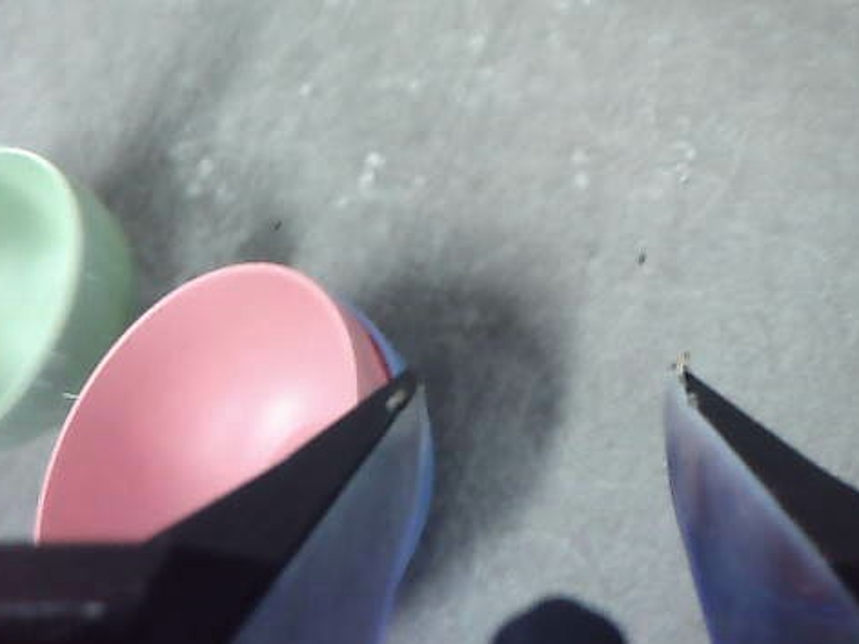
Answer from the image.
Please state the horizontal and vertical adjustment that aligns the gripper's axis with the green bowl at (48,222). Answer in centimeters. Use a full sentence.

To center the green bowl at (48,222) on the tool axis, the gripper moves 26.9 cm to the left and 8.6 cm down.

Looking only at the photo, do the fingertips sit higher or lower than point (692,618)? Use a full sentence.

In the photo, the fingertips appear higher than point (692,618).

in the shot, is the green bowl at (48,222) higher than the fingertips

Yes.

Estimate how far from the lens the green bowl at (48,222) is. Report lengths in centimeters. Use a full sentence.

The depth of the green bowl at (48,222) is 44.8 cm.

